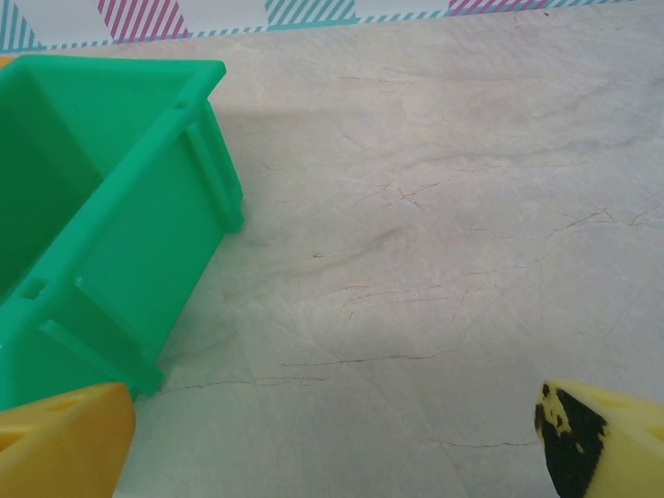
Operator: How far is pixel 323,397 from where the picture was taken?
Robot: approximately 16.1cm
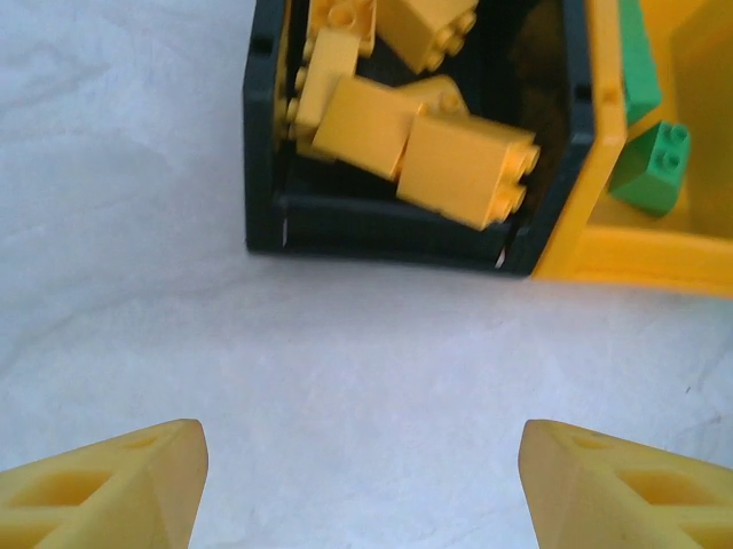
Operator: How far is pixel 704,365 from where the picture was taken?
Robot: approximately 23.1cm
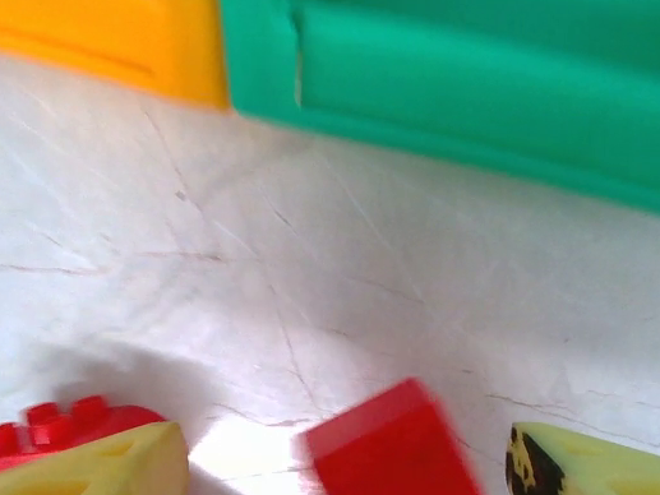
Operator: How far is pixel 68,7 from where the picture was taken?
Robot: approximately 10.5cm
